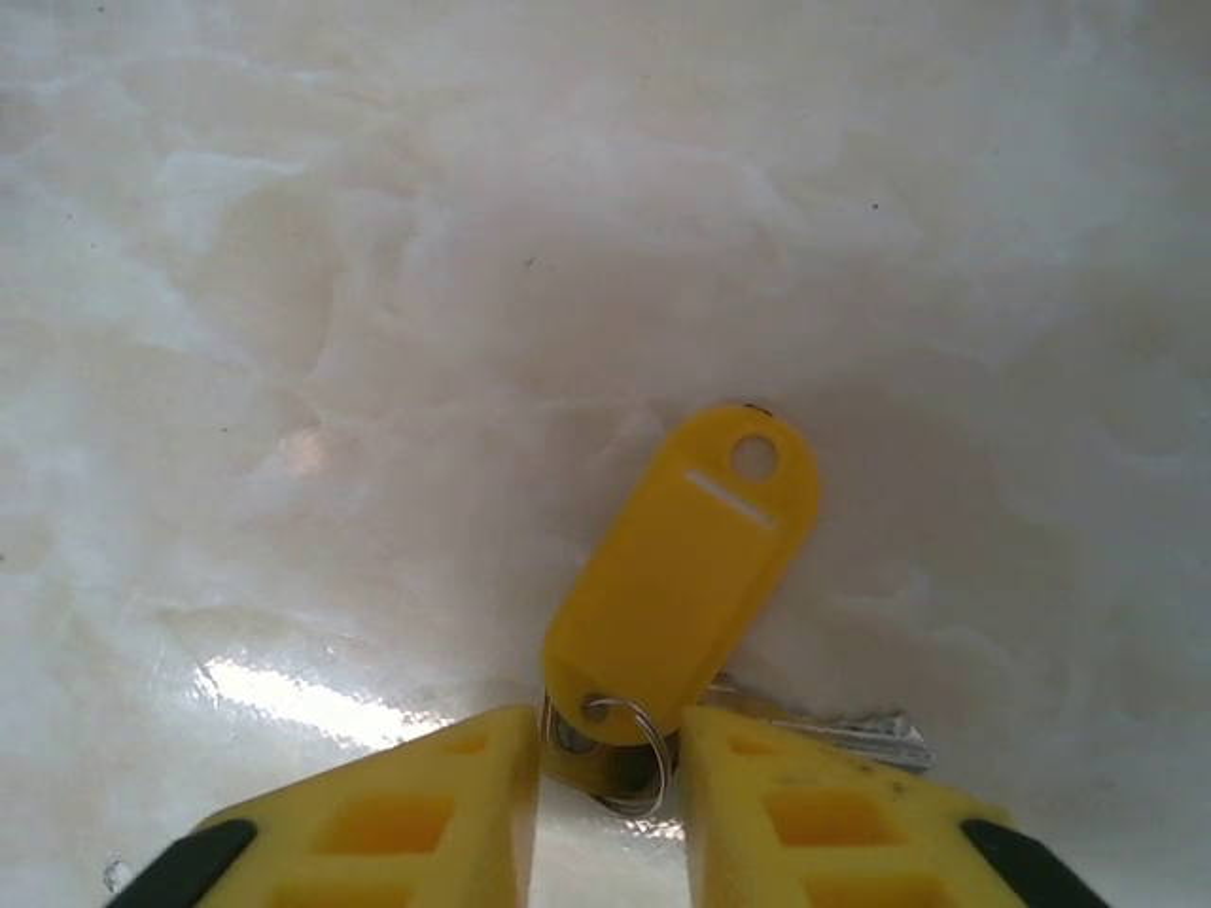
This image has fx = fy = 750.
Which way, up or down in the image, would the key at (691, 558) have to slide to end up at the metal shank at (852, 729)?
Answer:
down
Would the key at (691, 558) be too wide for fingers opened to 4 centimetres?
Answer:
No.
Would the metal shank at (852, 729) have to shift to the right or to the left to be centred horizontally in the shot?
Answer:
left
